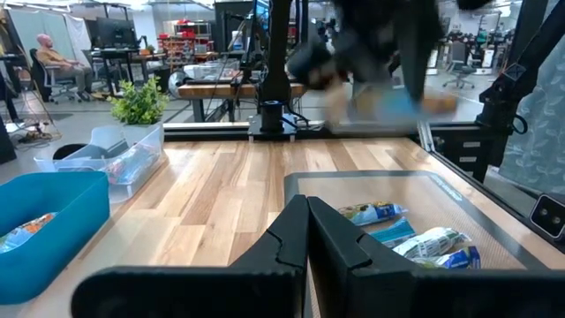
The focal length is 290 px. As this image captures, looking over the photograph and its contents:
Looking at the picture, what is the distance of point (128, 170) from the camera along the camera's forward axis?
0.48 meters

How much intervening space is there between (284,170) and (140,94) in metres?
0.36

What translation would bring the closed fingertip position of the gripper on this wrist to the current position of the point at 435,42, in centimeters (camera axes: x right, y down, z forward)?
(12.1, -12.2, 13.7)

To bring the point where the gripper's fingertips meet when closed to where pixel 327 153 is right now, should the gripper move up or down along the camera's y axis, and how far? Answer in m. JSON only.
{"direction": "up", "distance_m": 0.039}

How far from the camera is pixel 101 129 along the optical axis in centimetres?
59.9

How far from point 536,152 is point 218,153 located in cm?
174.5

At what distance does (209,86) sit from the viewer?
5.007ft

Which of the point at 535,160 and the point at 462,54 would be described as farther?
the point at 462,54

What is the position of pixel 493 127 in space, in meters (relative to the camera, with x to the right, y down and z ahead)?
(0.521, -0.085, 0.705)

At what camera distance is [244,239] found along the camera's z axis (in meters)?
0.39

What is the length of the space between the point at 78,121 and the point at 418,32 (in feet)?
12.83

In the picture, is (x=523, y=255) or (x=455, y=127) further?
(x=455, y=127)

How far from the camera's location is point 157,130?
0.60m

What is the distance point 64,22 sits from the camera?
12.231 feet

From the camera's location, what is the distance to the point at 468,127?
708 millimetres

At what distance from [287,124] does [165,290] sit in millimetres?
752

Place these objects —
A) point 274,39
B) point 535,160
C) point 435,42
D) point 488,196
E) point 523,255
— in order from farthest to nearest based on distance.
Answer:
point 535,160
point 274,39
point 488,196
point 523,255
point 435,42

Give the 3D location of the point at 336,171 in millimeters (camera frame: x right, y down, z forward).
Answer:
(104, 20, 577)

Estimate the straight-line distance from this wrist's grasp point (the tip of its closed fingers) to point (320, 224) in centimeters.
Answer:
3.1

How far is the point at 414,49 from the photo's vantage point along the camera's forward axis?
0.24m

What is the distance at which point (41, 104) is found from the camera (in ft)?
12.00

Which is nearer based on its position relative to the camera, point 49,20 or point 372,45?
point 372,45

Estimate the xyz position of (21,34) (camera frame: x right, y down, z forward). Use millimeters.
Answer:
(-3395, -1636, 3655)

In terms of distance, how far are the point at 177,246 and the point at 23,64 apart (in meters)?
4.77

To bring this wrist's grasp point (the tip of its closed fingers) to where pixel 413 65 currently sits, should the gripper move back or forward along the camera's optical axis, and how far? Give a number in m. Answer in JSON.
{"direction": "forward", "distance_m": 0.131}

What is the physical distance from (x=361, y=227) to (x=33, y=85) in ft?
15.90

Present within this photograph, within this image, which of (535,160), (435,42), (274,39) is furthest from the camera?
(535,160)
